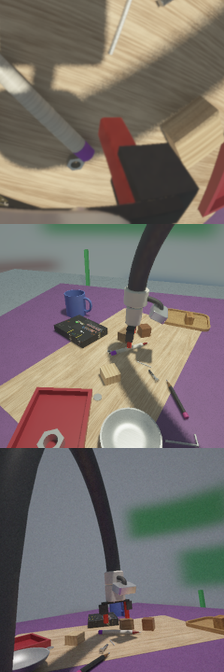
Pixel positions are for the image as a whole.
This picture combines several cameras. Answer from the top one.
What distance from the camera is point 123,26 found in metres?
0.129

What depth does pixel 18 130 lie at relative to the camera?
0.478ft

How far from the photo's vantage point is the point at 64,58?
12.9 centimetres

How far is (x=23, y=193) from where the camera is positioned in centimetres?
18.2

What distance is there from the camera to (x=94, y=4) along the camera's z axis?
11.7 centimetres

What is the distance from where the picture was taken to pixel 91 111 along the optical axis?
0.502 feet

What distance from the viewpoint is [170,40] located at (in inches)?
5.60

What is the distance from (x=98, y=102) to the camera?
0.151 meters

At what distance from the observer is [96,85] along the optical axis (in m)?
0.144
